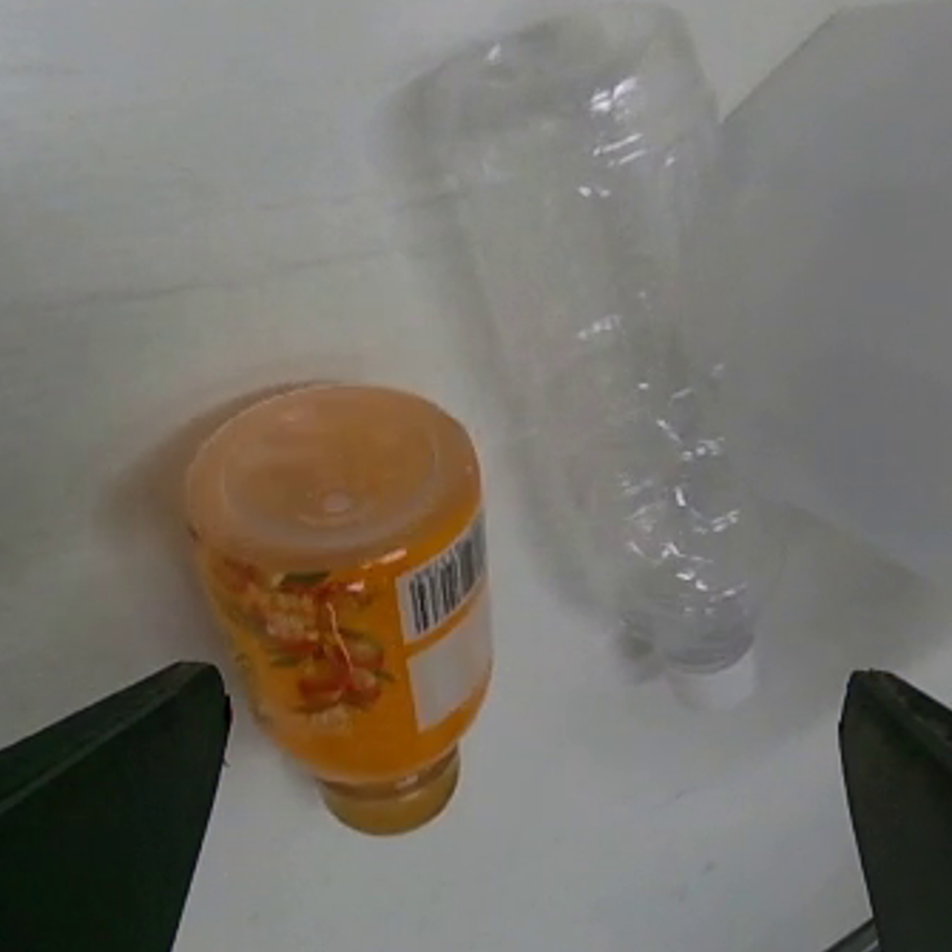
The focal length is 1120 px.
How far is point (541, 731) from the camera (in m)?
0.376
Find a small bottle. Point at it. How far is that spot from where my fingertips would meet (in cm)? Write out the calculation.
Where the fingertips would meet: at (526, 690), depth ≈ 14.9 cm
Small bottle: at (333, 498), depth ≈ 23.0 cm
Forward = object depth − fingertip depth = 23.0 − 14.9 = 8.1 cm
Right of the fingertips ≈ -4.2 cm
Down from the fingertips ≈ -3.0 cm
Total distance = √(forward² + right² + down²) = √(8.1² + (-4.2)² + (-3.0)²) = 9.6 cm
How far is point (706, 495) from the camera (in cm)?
32.0
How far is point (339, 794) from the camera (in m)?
0.289
